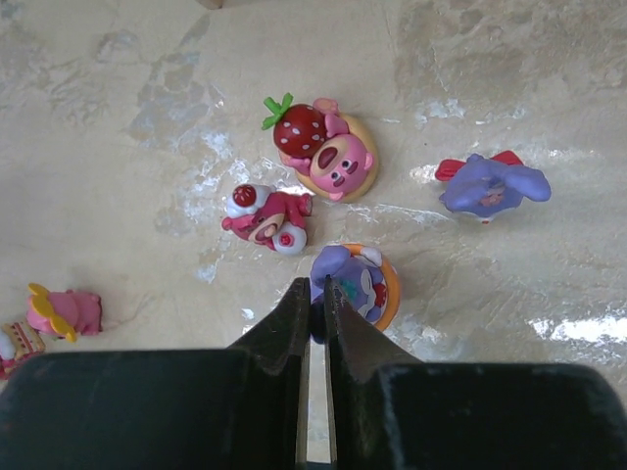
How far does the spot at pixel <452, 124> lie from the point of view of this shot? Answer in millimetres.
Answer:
Somewhere near 231 millimetres.
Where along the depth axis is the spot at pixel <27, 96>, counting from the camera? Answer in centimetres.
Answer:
I'd estimate 36.8 centimetres.
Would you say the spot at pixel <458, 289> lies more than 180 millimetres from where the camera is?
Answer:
Yes.
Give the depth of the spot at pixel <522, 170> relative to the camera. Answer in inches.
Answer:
5.8 inches or so.
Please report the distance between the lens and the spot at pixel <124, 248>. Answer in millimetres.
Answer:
About 328 millimetres from the camera.
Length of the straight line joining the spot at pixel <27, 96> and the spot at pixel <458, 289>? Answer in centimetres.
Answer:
Roughly 42.6 centimetres.
